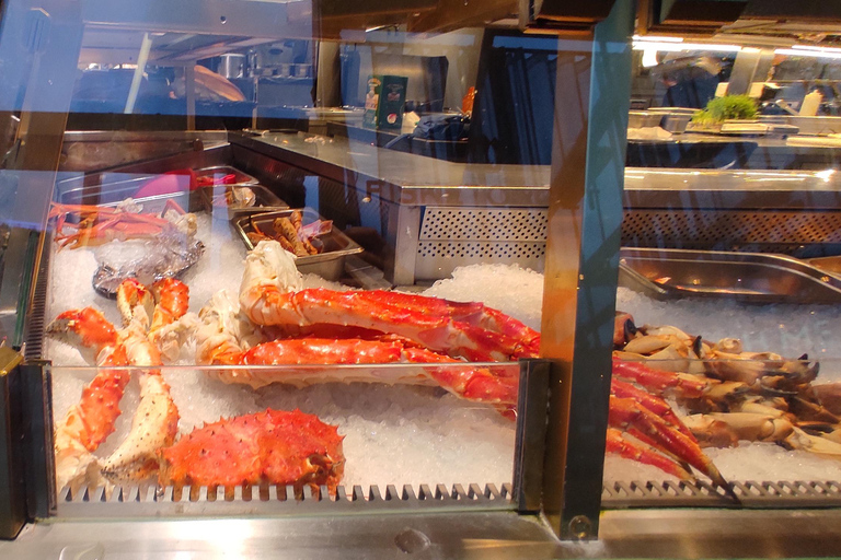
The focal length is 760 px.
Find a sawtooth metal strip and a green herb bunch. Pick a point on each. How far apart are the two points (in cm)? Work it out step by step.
Sawtooth metal strip: pixel (273, 500), depth: about 69.9 cm
Green herb bunch: pixel (726, 109), depth: about 266.1 cm
Offset in the image plane: about 144.6 cm
Depth offset = 266.1 - 69.9 = 196.2 cm
Straight-line distance = sqrt(offset in the image plane^2 + depth offset^2) = sqrt(144.6^2 + 196.2^2) = 243.7 cm
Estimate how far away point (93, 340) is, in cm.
93.9
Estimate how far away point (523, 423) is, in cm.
69.1
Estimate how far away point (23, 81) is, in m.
0.79
